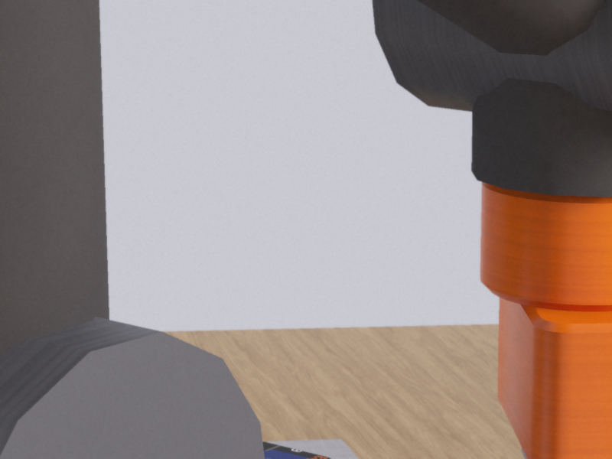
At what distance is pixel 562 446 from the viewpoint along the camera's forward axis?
676mm

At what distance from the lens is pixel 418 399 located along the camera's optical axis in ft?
15.79

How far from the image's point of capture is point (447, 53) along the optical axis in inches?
26.85

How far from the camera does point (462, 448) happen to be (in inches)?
174.69

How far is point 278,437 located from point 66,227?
4061 mm

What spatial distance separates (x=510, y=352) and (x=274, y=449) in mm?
257

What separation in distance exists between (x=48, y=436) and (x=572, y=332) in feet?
0.95

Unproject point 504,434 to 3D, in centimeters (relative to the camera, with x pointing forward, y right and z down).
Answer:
(455.9, 44.4, 45.7)

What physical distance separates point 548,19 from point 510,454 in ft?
12.59

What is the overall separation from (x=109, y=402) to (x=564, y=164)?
28.0 centimetres

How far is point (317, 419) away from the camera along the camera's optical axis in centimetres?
461.7

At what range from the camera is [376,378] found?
499.1cm

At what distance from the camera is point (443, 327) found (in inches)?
218.02

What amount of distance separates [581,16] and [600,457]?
14.9 centimetres

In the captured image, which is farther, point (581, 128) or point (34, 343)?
point (581, 128)

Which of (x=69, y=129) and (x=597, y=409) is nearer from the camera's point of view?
(x=69, y=129)

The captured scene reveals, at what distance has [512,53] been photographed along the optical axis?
2.180 ft

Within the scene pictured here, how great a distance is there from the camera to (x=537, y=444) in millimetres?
682

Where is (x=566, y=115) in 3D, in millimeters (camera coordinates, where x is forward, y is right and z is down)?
(667, 85, -37)

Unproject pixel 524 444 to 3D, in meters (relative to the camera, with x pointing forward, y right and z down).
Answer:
(0.700, 0.075, 0.074)

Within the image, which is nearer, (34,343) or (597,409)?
(34,343)
